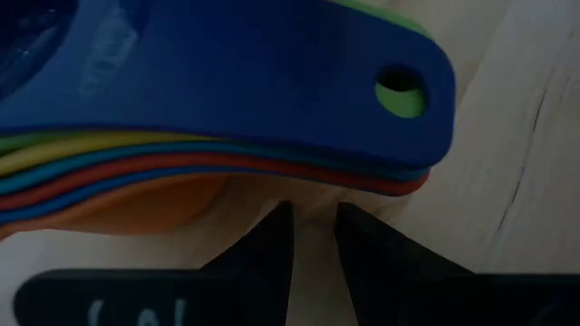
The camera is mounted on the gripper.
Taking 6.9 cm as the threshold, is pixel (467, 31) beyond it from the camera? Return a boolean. true
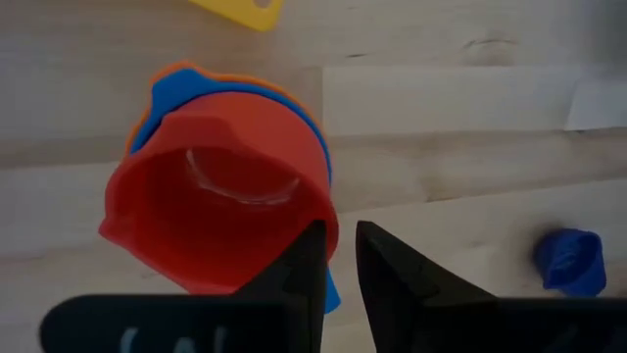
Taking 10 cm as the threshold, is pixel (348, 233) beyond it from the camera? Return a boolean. true
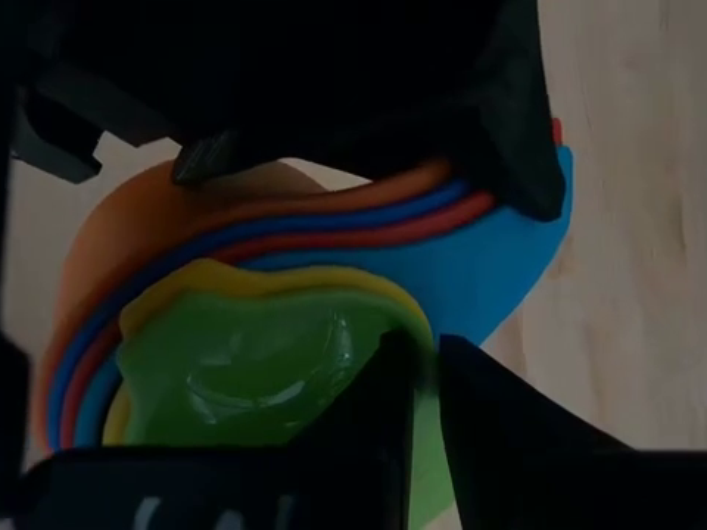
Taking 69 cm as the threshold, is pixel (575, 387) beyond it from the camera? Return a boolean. false
